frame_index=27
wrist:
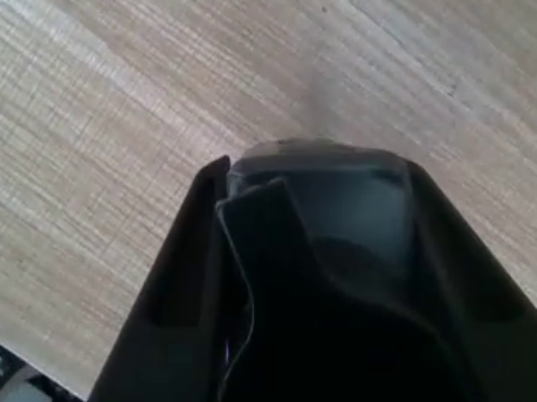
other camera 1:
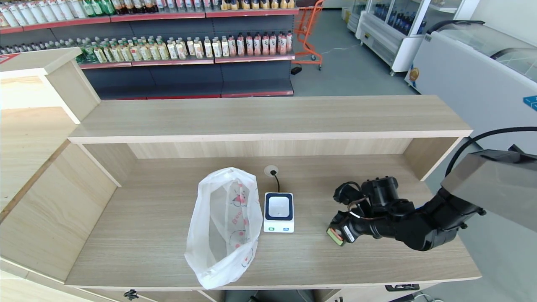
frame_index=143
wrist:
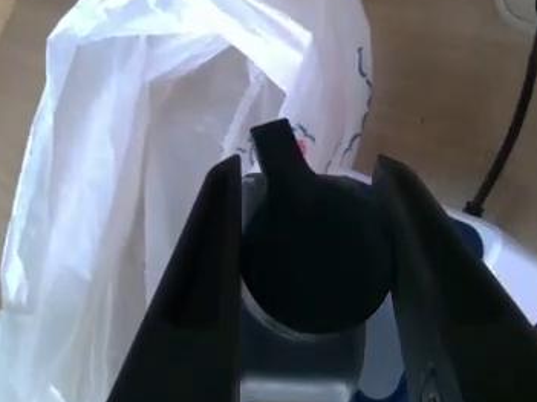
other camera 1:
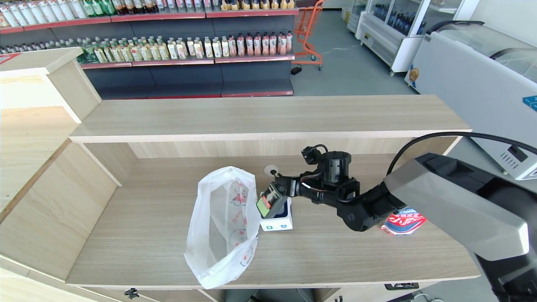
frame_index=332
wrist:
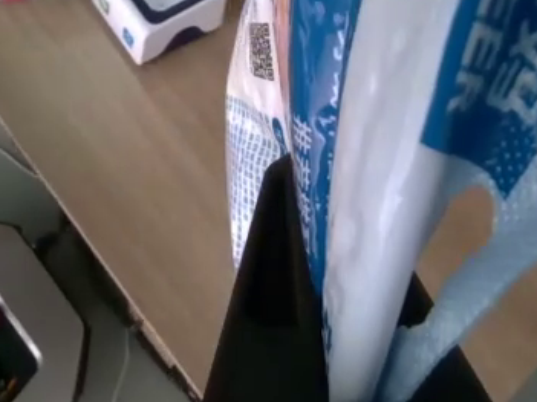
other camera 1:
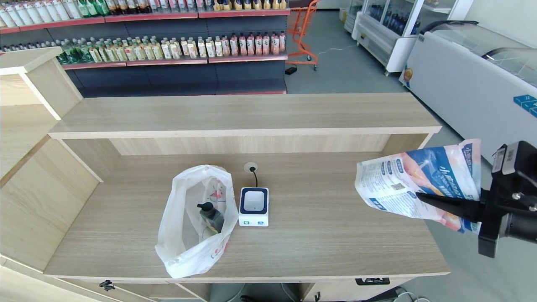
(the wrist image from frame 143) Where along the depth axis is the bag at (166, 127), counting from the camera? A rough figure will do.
Depth: 14 inches.
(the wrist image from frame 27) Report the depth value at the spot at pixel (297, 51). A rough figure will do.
It's roughly 8 inches from the lens.
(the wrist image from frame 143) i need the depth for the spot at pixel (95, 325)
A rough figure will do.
Maybe 14 inches.
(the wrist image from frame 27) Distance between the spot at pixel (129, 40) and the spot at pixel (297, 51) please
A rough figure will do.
3 inches or so.
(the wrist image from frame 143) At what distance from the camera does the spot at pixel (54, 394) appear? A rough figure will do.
13 inches from the camera.
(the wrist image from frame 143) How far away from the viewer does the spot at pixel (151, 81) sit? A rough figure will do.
Approximately 13 inches.
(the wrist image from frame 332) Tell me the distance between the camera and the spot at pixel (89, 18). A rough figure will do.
That's 21 inches.
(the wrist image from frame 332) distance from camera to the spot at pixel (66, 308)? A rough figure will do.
Estimated at 37 inches.
